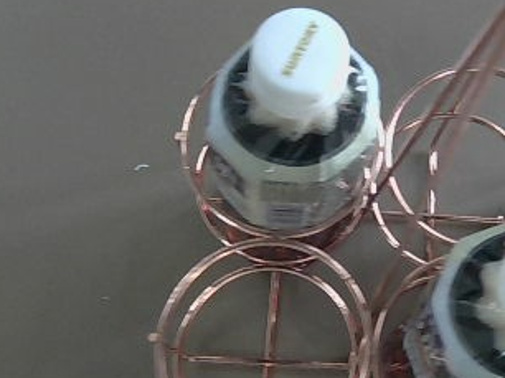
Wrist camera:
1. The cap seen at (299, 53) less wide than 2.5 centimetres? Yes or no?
No
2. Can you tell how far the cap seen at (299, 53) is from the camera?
Approximately 27.2 centimetres
